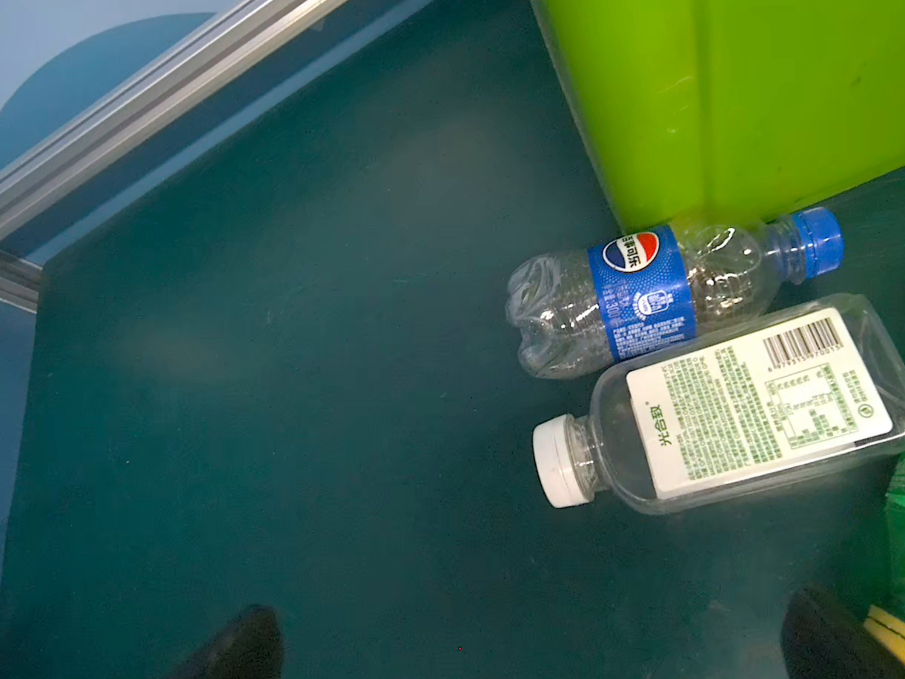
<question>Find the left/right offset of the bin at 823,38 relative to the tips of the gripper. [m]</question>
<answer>right: 0.106</answer>
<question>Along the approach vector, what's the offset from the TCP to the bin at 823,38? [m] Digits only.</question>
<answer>0.131</answer>
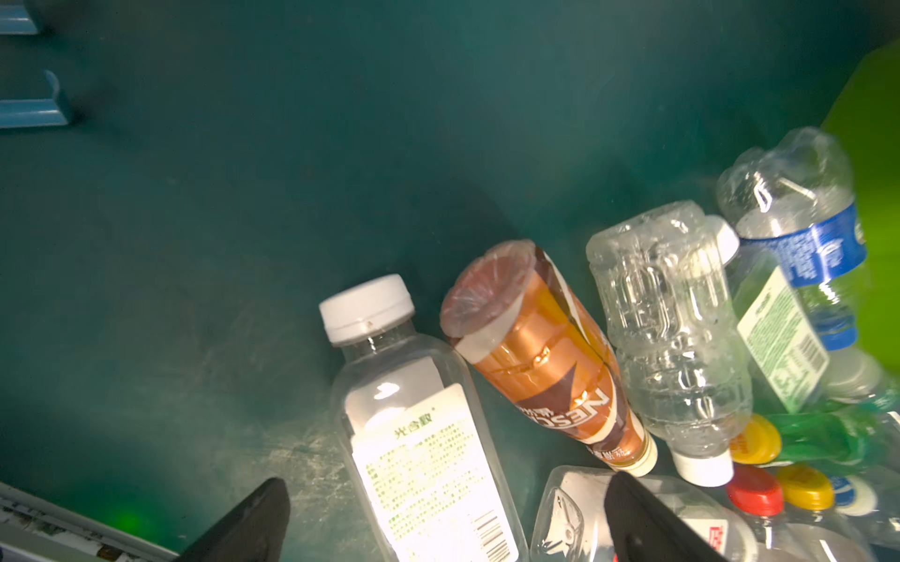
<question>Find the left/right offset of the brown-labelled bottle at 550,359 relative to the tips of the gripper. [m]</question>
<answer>right: 0.047</answer>
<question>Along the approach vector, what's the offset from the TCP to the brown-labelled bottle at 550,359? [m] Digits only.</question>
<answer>0.051</answer>
